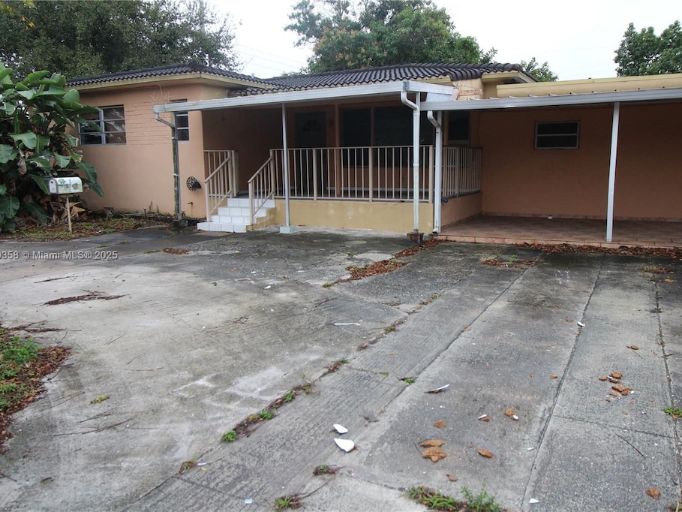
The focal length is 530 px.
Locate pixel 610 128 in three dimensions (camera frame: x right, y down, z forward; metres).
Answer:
(5.45, -2.59, 10.75)

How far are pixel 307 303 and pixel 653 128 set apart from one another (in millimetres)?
8539

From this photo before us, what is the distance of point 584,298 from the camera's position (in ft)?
19.1

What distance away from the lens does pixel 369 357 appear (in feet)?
14.0

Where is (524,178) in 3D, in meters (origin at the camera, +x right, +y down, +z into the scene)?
(4.02, -1.70, 11.65)

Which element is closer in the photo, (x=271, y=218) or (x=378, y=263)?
(x=378, y=263)

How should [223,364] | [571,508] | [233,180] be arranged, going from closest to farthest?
[571,508]
[223,364]
[233,180]

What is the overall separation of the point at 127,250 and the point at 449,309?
6.19 metres

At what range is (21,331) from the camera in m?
4.89

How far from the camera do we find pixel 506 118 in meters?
11.6

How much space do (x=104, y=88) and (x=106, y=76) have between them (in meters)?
0.40

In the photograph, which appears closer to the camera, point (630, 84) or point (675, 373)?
point (675, 373)

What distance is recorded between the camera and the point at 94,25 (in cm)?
1887

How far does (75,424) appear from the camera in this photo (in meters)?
3.27

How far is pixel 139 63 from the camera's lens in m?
20.7

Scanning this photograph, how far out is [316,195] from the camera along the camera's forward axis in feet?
36.2

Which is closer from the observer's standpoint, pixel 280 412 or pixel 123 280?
pixel 280 412

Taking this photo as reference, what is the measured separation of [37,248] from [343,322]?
716 centimetres

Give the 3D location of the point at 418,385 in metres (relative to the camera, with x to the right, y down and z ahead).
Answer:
(0.54, 0.90, 3.71)

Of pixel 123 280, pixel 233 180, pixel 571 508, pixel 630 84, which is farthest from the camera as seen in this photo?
pixel 233 180

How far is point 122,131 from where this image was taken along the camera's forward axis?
13411 mm

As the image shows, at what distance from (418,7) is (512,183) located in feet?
49.2

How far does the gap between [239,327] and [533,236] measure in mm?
5957
